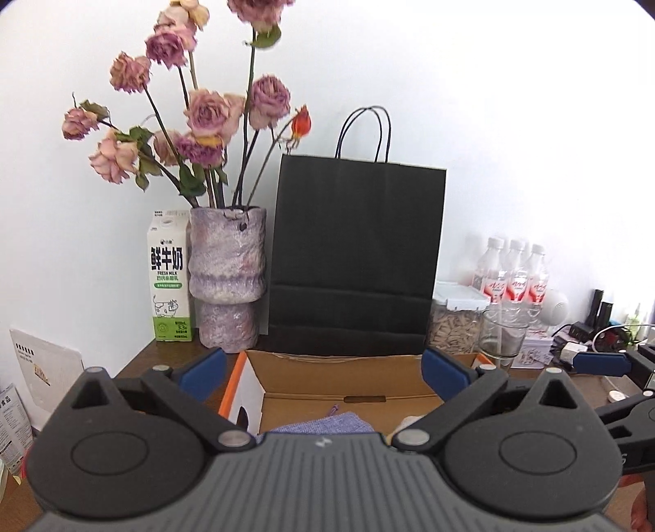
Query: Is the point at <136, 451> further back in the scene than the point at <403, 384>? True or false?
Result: False.
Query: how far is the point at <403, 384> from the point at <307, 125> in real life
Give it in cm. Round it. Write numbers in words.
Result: Thirty-six centimetres.
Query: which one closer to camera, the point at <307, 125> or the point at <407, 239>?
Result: The point at <307, 125>.
